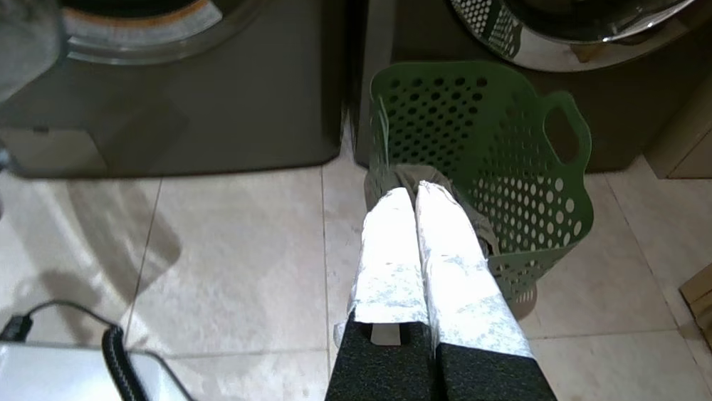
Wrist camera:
Tell me the distance from the viewpoint to the laundry basket seen at column 552, row 175.
[1] 0.432 m
[2] 0.709 m
[3] 1.163 m
[4] 1.907 m
[2]
Estimate the real-world distance between the point at column 229, row 71 and the laundry basket seen at column 552, row 175.
[1] 0.396 m
[2] 0.570 m
[3] 0.276 m
[4] 0.820 m
[2]
Find the depth of the point at column 133, row 288.
[1] 1.735 m
[2] 0.854 m
[2]
camera to the point at column 598, row 382 distance pls
[1] 3.791 m
[2] 8.279 m
[3] 1.736 m
[4] 0.795 m
[4]
Tell me how far into the scene the point at column 229, row 71 sits, measured from the camera.
[1] 0.503 m
[2] 0.817 m
[2]
Is it the case that the point at column 510, row 58 lies farther from the camera than the point at column 28, row 174?
[1] Yes
[2] No
[2]
